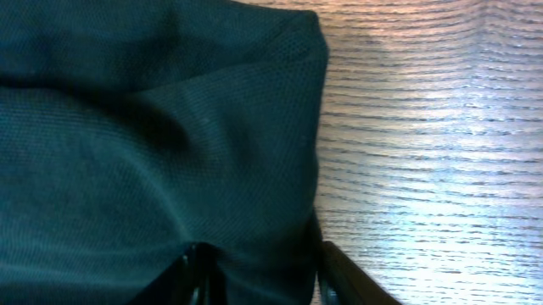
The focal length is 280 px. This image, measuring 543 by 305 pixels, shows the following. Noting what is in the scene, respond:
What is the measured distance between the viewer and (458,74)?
79 mm

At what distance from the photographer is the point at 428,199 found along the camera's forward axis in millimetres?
91

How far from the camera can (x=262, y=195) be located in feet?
0.27

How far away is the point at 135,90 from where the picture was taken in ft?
0.29

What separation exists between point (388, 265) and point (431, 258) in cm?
1.5

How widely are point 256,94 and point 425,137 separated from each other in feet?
0.18

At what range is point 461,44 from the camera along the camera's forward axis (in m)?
0.08

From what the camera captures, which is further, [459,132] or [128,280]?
[128,280]

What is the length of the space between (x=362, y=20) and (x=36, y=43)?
0.10 meters

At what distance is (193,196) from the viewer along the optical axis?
85mm

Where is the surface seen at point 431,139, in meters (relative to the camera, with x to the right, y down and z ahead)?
(0.051, -0.004, 0.085)

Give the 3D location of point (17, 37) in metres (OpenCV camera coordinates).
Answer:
(-0.080, -0.036, 0.087)

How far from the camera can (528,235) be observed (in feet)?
0.30

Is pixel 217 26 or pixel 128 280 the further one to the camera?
pixel 128 280

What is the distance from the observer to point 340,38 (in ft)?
0.26

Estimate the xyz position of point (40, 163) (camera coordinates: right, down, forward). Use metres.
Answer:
(-0.079, 0.004, 0.094)

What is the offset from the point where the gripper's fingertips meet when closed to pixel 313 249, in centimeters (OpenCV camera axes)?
(1.5, -0.2, -0.3)

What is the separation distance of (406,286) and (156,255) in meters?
0.09

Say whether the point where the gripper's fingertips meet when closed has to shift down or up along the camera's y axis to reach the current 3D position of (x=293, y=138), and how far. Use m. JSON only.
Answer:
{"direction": "up", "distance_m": 0.039}

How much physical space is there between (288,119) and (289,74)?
0.01 meters

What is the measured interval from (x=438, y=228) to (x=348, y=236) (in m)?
0.03

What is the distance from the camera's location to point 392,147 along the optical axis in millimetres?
87

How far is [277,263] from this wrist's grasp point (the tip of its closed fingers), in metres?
0.006

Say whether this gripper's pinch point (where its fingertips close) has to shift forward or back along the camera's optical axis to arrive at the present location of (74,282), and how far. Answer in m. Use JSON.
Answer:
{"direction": "forward", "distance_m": 0.019}
